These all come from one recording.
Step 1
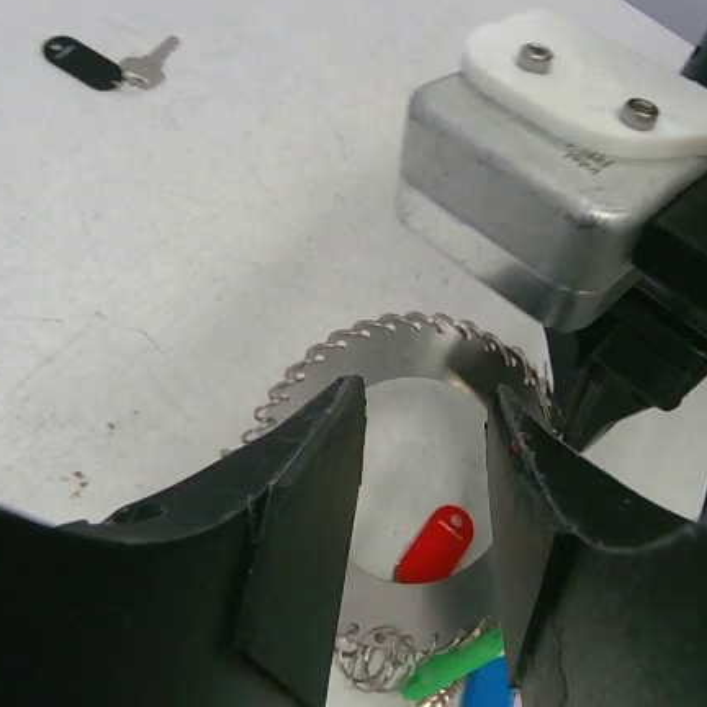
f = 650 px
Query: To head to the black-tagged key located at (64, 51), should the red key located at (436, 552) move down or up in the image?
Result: up
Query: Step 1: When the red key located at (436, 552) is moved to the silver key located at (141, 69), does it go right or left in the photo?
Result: left
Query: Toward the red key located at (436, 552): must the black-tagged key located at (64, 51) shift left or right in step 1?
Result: right
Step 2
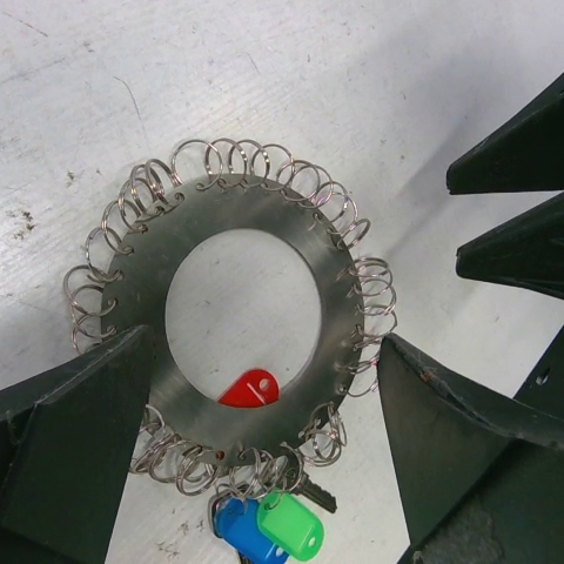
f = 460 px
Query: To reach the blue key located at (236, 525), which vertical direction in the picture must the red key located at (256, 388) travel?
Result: down
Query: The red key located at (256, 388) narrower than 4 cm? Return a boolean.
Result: true
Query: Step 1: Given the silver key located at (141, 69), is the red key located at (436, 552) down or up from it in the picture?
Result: down
